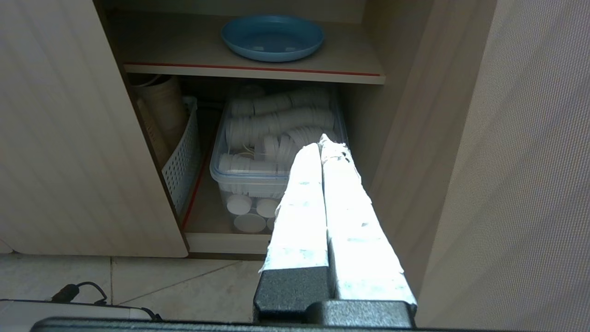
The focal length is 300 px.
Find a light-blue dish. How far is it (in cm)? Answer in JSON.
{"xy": [271, 38], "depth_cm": 62.4}
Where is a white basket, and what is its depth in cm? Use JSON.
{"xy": [181, 167], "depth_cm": 74.0}
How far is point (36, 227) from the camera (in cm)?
63.6
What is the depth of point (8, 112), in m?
0.43
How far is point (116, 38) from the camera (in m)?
0.57
